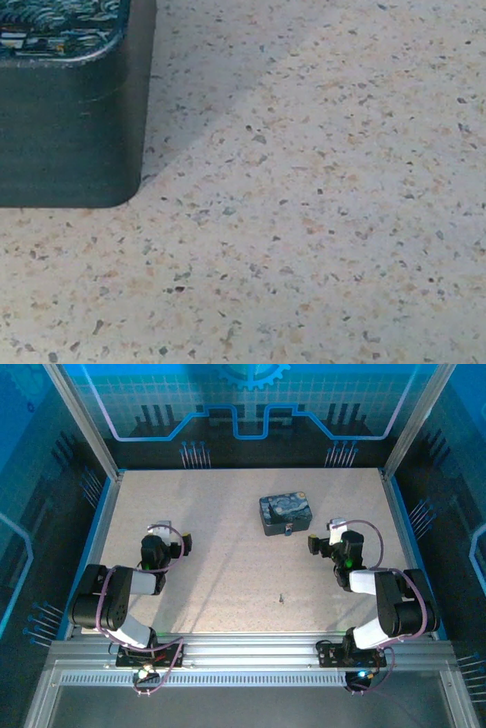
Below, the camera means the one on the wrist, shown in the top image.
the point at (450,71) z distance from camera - 24.5 cm
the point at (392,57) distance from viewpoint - 24.8 cm
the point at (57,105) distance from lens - 14.4 cm
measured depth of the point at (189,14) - 25.6 cm
